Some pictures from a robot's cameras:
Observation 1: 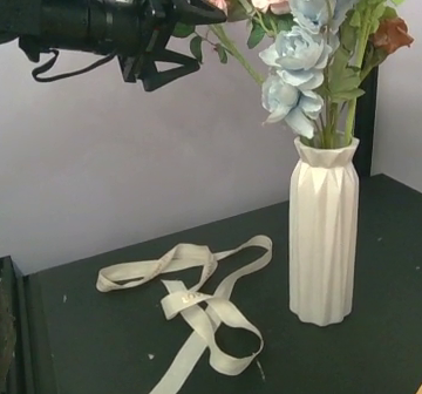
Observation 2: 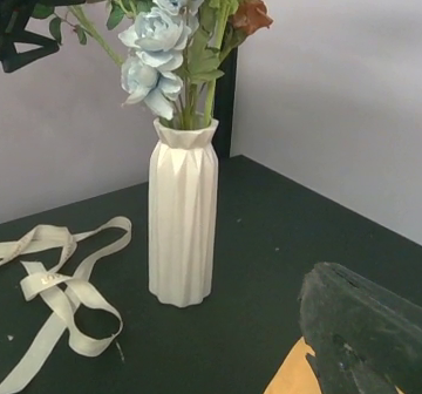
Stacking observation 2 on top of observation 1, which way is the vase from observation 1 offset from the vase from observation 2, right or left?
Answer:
Right
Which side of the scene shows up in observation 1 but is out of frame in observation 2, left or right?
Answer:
Left
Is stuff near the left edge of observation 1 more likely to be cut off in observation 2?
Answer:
Yes
